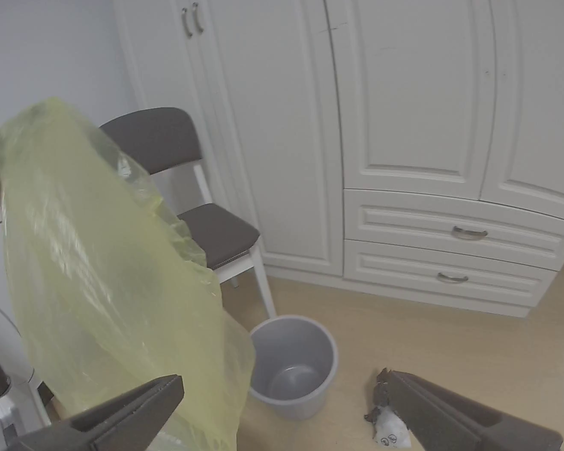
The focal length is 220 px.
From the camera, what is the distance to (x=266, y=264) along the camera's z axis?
3.298 feet

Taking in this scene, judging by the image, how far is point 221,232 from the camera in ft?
1.83

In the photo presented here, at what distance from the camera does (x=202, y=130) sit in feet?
2.52

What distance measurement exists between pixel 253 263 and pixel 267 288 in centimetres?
10.7

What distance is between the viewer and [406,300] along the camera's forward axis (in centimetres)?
77.9

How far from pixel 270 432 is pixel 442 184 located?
83.6cm

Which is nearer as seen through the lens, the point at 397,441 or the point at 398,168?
the point at 397,441

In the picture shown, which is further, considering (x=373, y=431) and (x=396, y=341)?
(x=396, y=341)

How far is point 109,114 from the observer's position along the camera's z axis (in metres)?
0.78

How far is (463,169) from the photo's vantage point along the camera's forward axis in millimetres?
495

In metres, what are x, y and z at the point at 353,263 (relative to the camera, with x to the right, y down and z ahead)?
(0.265, 0.134, 0.793)

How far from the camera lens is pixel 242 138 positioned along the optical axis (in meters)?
0.73

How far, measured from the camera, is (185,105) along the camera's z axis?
0.74 metres

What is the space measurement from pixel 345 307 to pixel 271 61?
860mm

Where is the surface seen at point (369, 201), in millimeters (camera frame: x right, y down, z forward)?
(266, -78, 659)

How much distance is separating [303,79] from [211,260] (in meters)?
0.53

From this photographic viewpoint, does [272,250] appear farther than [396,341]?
Yes

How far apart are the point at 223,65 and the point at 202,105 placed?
0.16m

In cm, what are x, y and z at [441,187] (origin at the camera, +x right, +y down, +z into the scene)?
(43.8, -12.0, 54.4)

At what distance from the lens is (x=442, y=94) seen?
44.0 centimetres

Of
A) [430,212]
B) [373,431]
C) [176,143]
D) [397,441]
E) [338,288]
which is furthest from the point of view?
[338,288]

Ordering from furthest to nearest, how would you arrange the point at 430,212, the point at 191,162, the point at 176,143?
the point at 191,162
the point at 176,143
the point at 430,212

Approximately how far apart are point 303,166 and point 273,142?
0.12 metres
